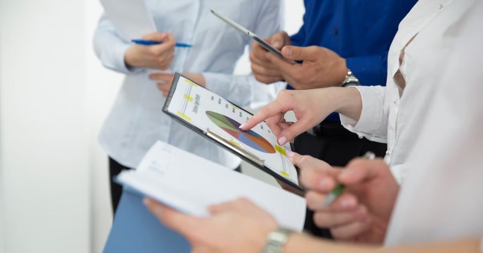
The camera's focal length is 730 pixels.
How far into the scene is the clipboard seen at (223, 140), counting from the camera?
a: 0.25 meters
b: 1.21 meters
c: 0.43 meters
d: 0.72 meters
b
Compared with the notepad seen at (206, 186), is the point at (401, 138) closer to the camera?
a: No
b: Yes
a
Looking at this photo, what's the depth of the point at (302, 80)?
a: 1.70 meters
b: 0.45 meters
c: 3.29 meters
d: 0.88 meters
a
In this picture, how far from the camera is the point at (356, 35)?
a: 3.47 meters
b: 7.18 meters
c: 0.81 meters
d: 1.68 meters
d
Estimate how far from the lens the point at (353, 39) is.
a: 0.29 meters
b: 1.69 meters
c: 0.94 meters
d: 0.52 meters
b
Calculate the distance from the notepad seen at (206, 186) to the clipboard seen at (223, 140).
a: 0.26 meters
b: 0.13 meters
b
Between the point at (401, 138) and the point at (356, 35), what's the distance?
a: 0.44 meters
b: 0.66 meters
a
